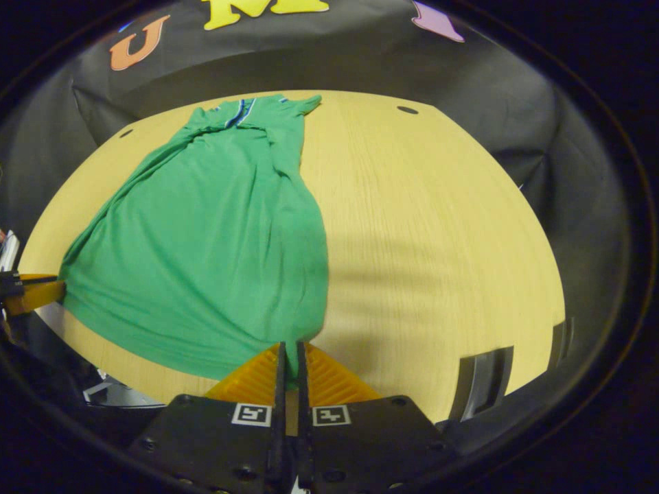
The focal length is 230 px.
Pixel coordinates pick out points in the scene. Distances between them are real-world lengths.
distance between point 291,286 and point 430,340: 12.4cm.
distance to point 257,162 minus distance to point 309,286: 7.9cm.
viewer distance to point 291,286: 16.2cm.
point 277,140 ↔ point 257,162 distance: 5.9cm.
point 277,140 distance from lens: 26.9cm.
